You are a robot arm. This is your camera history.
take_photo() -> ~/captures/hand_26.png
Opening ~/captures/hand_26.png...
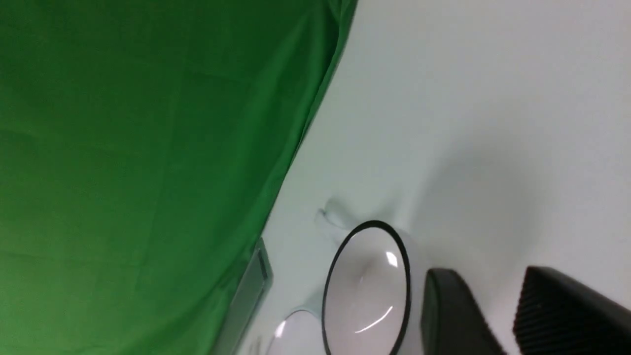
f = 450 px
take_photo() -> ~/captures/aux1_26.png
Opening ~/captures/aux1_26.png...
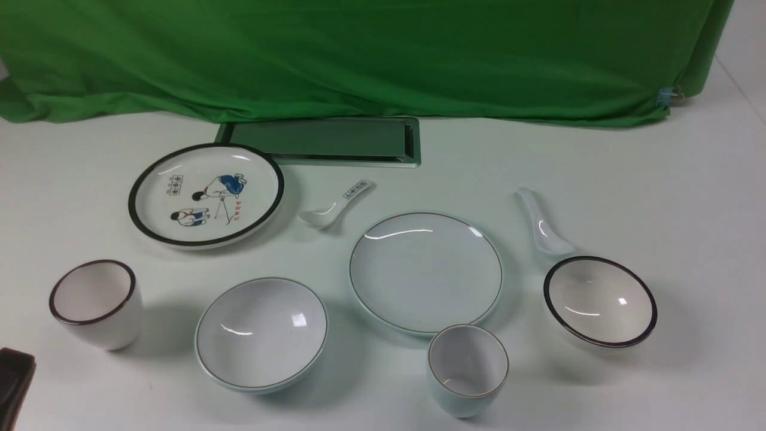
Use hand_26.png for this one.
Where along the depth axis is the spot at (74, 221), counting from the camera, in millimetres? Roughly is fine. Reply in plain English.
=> The spot at (74, 221) appears at a camera distance of 620 millimeters.
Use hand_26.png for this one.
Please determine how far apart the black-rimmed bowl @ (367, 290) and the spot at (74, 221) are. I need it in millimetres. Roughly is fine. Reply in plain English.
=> The black-rimmed bowl @ (367, 290) and the spot at (74, 221) sit about 464 millimeters from each other.
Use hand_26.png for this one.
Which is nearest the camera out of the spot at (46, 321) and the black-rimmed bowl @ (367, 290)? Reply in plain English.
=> Comparing how far the spot at (46, 321) and the black-rimmed bowl @ (367, 290) are from the camera, the nearer is the black-rimmed bowl @ (367, 290).
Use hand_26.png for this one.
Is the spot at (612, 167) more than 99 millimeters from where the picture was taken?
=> yes
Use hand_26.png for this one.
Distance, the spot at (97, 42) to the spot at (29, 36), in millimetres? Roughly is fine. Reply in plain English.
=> Straight-line distance, the spot at (97, 42) to the spot at (29, 36): 73 millimeters.
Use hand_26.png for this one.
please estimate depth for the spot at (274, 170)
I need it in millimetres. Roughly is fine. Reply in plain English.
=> The distance between the lens and the spot at (274, 170) is 659 millimeters.
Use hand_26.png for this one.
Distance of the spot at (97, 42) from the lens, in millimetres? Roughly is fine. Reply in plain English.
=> In camera coordinates, the spot at (97, 42) has a depth of 544 millimeters.
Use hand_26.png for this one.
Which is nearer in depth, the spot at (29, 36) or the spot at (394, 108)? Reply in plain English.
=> Depth-wise, of the spot at (29, 36) and the spot at (394, 108), the nearer is the spot at (394, 108).
